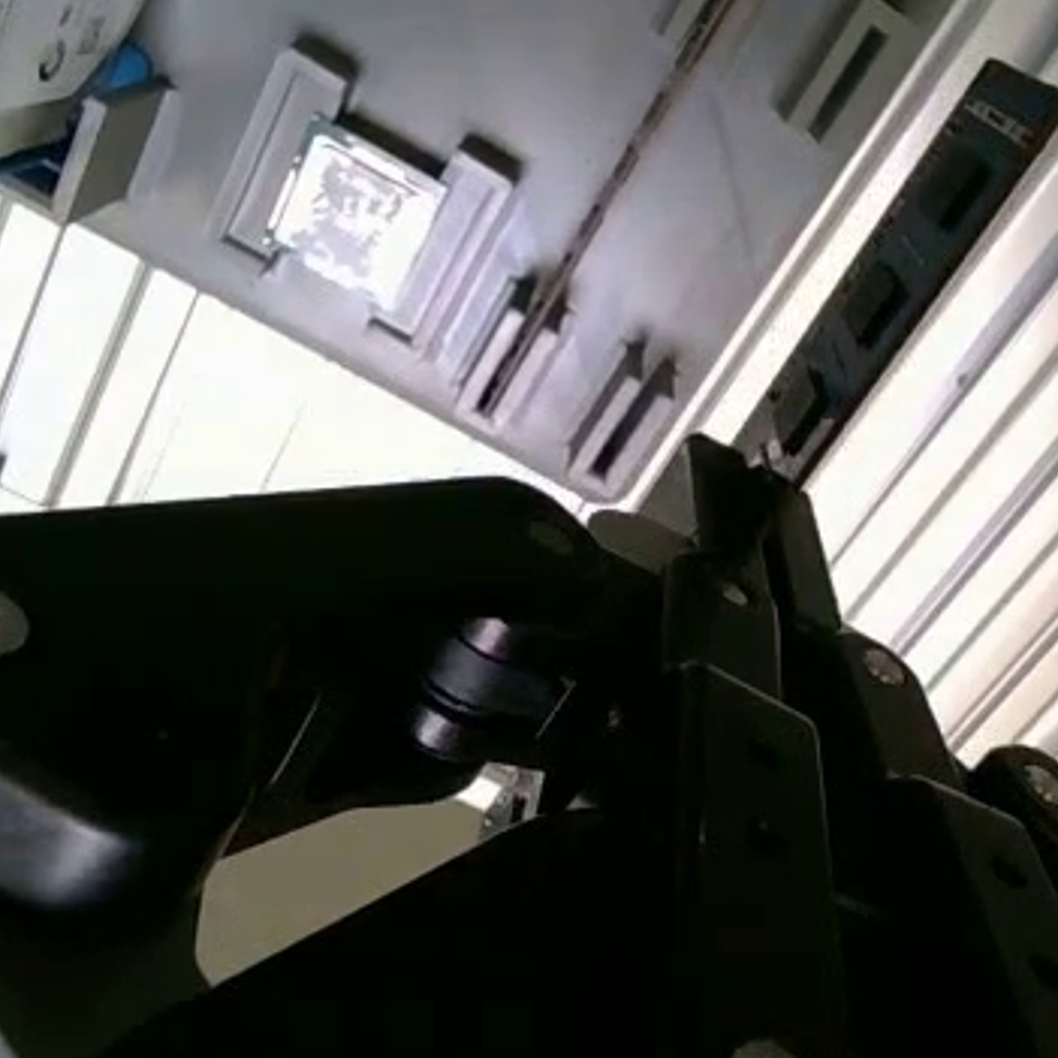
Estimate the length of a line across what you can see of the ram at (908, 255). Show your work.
Physical span ≈ 5.1 cm
Endpoints: (779, 441), (1033, 78)
Span in the image = √((1033 - 779)² + (441 - 78)²) = 443 px
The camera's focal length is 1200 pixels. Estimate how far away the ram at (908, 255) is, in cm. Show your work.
Depth = focal length × physical span / span in the image = 1200 × 5.1 / 443 = 13.8 cm
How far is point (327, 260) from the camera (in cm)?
31.2
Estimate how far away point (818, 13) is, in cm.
29.6
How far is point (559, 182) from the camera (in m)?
0.314
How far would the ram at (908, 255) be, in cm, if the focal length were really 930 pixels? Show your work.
Depth = focal length × physical span / span in the image = 930 × 5.1 / 443 = 10.7 cm
